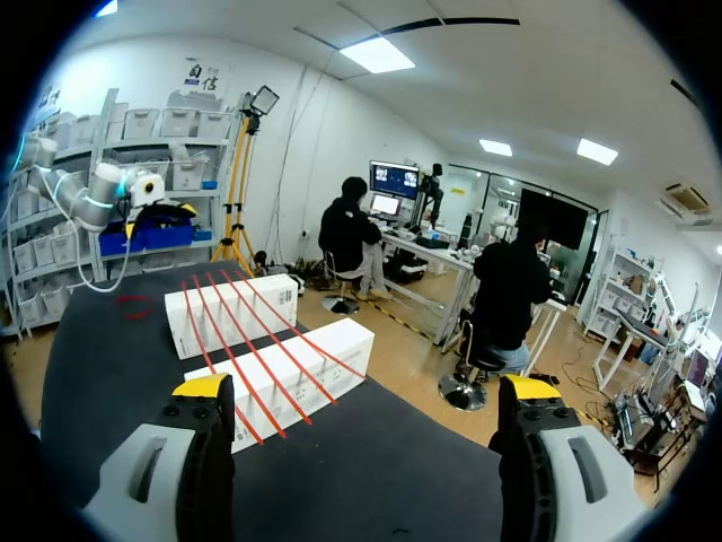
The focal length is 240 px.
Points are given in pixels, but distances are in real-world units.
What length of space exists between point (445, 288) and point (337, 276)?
2050mm

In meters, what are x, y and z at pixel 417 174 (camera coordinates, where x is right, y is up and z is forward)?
(0.513, 1.026, 2.216)

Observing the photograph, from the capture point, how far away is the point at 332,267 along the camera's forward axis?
200.0 cm

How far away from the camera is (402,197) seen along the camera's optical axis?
2.446 meters

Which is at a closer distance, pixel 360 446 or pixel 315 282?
pixel 360 446

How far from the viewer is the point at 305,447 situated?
0.254m

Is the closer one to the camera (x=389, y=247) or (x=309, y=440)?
(x=309, y=440)

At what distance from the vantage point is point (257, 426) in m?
0.232

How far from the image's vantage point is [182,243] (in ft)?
4.650

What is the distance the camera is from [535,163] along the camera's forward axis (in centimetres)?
346.5

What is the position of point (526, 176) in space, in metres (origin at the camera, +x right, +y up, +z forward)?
(3.833, 2.392, 4.428)

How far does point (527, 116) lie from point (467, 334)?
113.32 inches

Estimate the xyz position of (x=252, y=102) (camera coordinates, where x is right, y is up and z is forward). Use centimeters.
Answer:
(-85.1, 128.5, 125.6)

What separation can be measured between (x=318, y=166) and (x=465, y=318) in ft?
8.412

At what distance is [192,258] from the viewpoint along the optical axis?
193.3 cm

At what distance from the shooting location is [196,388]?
66mm

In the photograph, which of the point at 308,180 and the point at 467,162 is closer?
the point at 308,180

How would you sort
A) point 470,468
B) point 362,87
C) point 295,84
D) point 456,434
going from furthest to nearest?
1. point 362,87
2. point 295,84
3. point 456,434
4. point 470,468

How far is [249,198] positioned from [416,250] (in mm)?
1838

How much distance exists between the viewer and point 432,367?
1657mm

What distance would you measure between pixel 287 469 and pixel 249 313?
29.5cm

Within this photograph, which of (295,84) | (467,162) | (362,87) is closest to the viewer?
(295,84)

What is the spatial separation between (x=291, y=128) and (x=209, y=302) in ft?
8.872
